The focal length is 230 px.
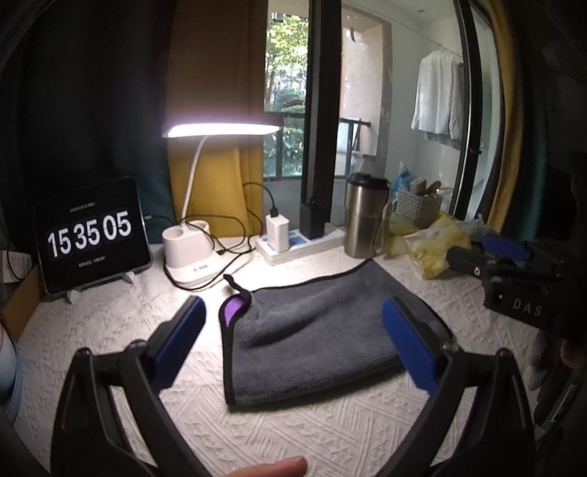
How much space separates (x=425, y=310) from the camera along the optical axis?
28.0 centimetres

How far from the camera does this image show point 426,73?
1248mm

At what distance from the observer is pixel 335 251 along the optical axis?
47.0 cm

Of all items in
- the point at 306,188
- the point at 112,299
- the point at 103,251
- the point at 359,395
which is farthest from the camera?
the point at 306,188

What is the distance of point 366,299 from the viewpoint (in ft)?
1.048

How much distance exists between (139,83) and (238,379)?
46.3 cm

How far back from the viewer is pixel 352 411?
0.174 metres

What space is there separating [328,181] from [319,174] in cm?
3.2

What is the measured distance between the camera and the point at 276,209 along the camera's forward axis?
1.343ft

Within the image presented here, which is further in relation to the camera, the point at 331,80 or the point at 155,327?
the point at 331,80

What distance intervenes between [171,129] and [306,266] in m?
0.319

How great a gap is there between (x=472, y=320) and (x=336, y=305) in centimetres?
24.3

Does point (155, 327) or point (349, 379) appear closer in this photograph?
point (349, 379)

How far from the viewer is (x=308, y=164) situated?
0.597 metres

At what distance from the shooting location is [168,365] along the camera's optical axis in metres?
0.069

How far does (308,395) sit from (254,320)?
0.112 meters

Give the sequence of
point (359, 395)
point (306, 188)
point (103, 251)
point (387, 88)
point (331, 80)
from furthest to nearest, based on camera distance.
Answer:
point (387, 88)
point (306, 188)
point (331, 80)
point (103, 251)
point (359, 395)

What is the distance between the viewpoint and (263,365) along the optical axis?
21.1 cm

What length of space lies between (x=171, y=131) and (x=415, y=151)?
8.737 feet

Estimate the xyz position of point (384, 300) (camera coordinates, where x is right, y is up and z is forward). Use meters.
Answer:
(0.142, -0.096, 0.314)

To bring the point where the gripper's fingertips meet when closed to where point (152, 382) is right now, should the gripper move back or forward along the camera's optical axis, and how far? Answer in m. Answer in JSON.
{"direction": "back", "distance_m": 0.073}

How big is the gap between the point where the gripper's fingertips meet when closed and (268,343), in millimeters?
149

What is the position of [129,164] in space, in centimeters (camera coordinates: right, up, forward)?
(-30.8, 13.8, 33.1)

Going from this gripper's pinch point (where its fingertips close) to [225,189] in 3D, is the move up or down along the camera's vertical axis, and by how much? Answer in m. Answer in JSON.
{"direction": "up", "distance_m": 0.122}

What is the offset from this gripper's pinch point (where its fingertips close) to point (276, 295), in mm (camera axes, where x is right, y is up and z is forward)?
(-21, -50, 193)

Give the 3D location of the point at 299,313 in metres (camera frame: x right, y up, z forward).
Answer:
(0.011, -0.097, 0.277)
